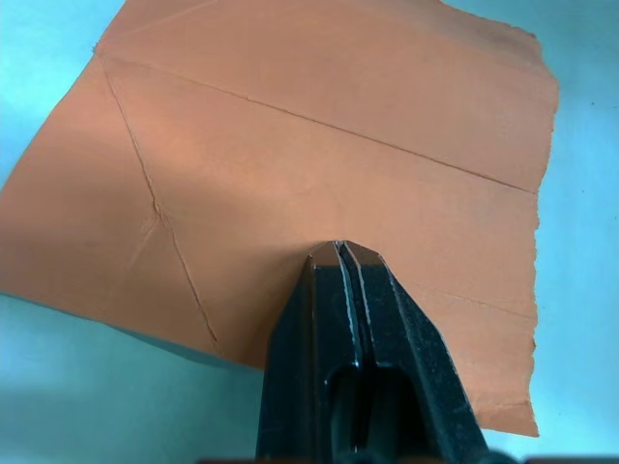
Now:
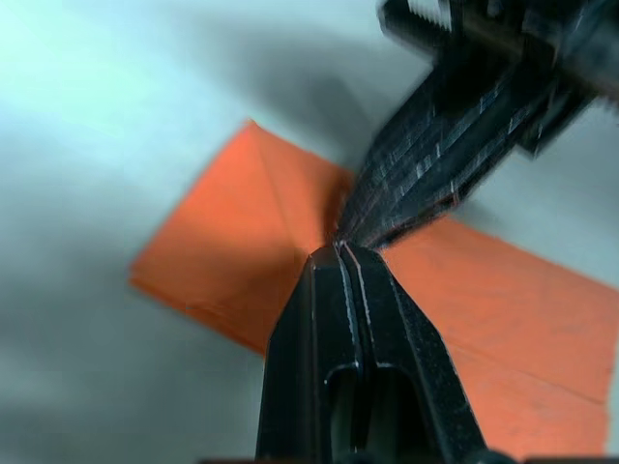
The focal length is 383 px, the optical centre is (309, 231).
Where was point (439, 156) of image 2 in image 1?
moved
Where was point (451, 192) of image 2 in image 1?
moved
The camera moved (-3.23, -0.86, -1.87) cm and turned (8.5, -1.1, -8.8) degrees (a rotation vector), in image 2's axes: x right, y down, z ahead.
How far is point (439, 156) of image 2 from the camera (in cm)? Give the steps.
Same point in image 1: it moved, so can't triangulate
Estimated depth ~ 10.1 cm
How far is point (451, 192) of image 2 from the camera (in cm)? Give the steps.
Same point in image 1: it moved, so can't triangulate
Estimated depth ~ 9.9 cm
